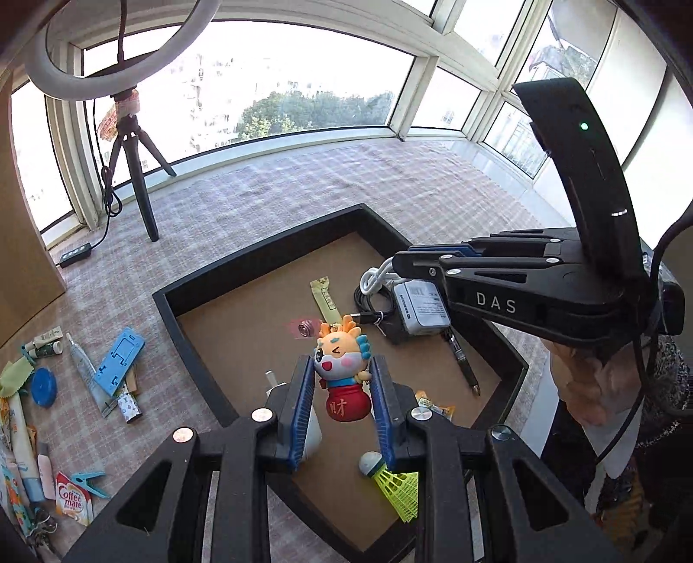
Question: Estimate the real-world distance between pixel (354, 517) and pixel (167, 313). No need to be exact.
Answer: 27cm

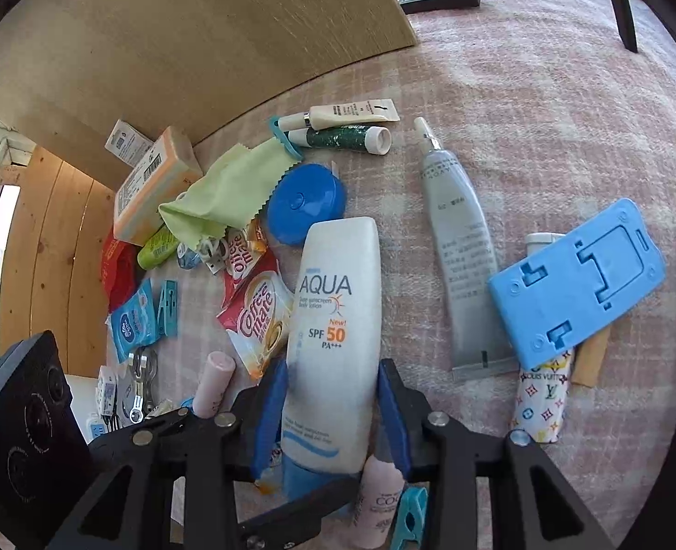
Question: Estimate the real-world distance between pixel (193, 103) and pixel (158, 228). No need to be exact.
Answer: 14cm

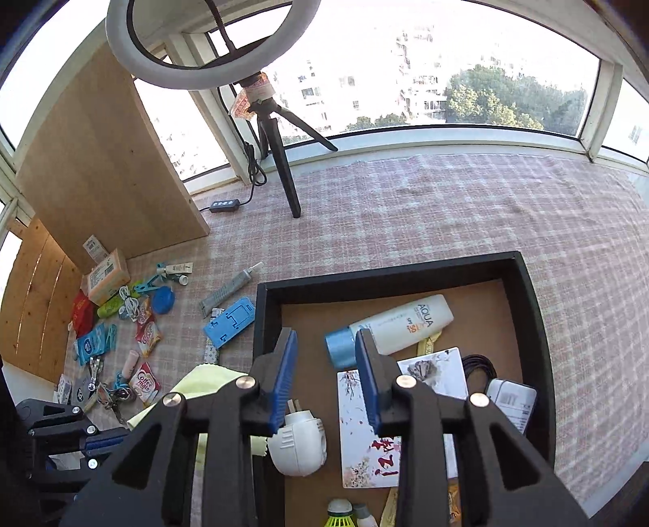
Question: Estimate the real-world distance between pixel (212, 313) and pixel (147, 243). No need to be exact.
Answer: 25cm

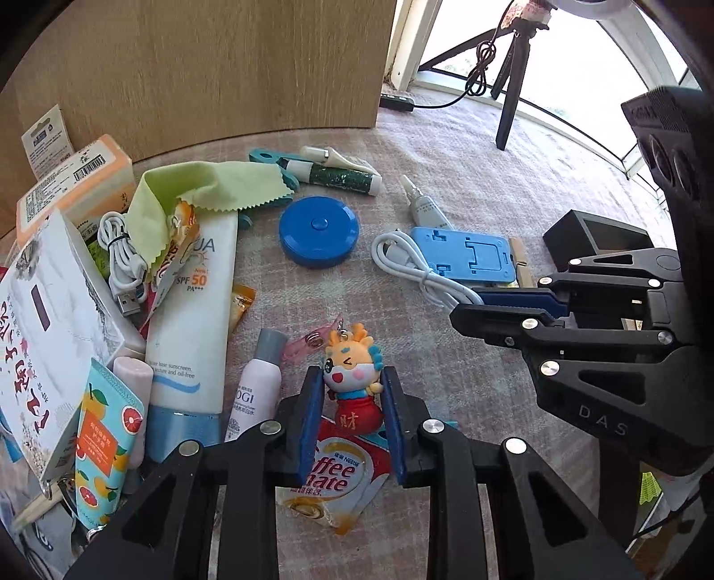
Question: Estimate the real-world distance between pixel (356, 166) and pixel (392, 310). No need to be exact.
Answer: 11cm

